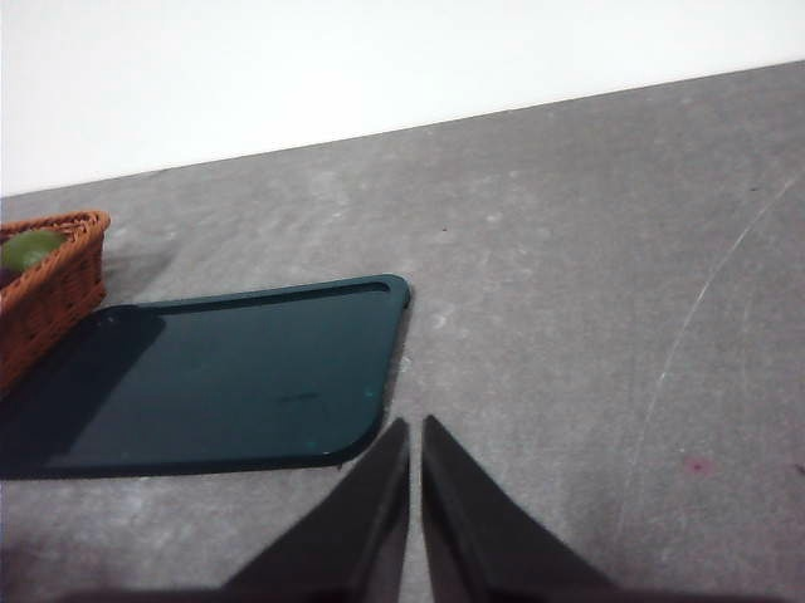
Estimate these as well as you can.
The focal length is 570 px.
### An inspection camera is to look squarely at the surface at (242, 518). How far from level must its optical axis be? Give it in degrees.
90

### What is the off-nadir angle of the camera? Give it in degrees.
57

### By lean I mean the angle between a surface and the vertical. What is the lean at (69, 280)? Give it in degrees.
22

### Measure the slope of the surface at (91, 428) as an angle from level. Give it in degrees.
1

